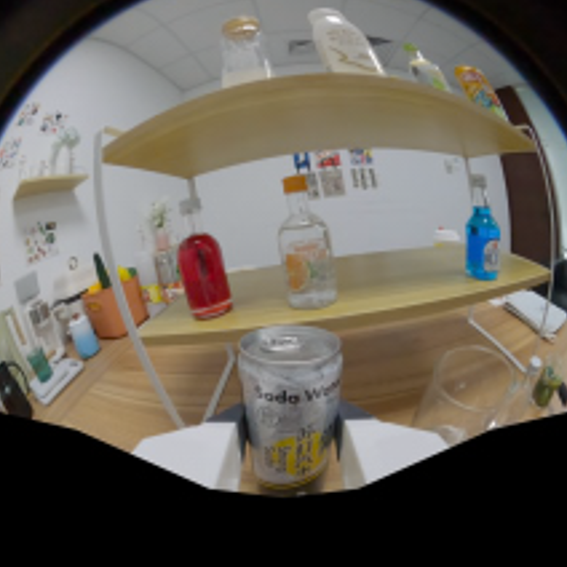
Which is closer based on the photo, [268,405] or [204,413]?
[268,405]

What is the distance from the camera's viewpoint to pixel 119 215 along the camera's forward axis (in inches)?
38.65

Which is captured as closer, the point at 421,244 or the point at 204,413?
the point at 204,413

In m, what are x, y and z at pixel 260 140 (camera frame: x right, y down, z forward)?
(-0.024, -0.153, 0.214)

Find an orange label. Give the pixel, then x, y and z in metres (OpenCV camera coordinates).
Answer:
(306, 260), at (0.016, -0.016, 0.159)

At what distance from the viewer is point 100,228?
13.8 cm

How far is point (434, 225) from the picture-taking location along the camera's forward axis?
5.934ft

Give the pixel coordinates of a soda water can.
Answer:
(290, 405)

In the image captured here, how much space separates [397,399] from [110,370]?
546 millimetres

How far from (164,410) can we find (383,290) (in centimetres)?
33.3

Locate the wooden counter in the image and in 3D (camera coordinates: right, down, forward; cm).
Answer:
(145, 402), at (-22.3, 19.2, 29.3)

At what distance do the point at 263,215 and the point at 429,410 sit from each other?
1.938 meters

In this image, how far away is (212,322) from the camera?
17.7 cm

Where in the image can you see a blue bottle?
[482,244]

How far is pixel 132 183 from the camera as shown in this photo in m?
1.077

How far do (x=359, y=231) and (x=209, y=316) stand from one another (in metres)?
1.902

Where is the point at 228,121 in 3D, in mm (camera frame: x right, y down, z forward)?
(-44, -131, 151)

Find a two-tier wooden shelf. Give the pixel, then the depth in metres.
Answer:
(386, 287), 0.188 metres

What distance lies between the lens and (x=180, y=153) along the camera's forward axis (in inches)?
7.65

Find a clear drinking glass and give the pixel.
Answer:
[482, 394]

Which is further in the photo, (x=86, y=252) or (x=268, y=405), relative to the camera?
(x=86, y=252)

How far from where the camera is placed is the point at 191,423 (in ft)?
0.827

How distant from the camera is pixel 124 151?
135 mm
